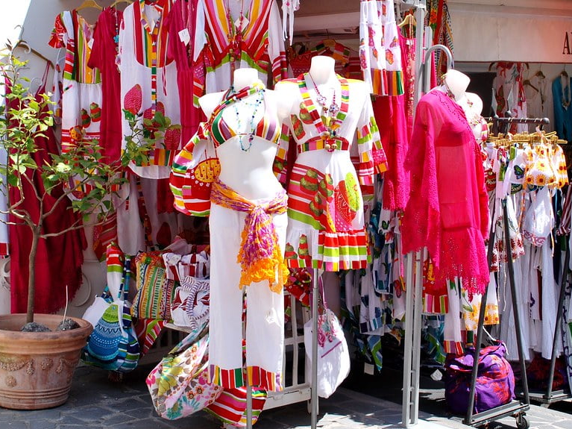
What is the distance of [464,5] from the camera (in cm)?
607

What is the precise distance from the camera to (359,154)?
16.2ft

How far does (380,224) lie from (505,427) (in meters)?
1.50

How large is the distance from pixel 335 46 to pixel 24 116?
2089mm

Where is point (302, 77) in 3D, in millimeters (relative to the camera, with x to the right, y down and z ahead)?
(87, -728, 4717)

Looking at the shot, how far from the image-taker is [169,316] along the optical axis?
572cm

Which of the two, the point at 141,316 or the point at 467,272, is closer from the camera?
the point at 467,272

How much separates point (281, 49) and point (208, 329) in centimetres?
172

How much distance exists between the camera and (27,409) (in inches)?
217

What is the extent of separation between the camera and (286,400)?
5283 mm

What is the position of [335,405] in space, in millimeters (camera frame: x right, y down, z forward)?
(322, 1228, 5758)

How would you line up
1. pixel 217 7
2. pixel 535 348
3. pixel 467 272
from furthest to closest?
1. pixel 535 348
2. pixel 217 7
3. pixel 467 272

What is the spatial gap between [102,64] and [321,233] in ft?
7.56

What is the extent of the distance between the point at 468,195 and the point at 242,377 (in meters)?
1.50

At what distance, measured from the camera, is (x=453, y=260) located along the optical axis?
4.55 metres

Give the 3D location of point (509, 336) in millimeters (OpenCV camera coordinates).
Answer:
(1617, 879, 6443)

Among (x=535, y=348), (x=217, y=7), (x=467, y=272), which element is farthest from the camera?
(x=535, y=348)

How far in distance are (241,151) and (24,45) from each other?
8.40ft

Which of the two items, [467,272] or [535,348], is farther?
[535,348]

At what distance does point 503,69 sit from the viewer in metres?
7.81

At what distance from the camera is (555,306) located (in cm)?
646

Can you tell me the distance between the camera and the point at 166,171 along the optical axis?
5879 millimetres

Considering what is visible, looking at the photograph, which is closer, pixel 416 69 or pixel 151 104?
pixel 416 69
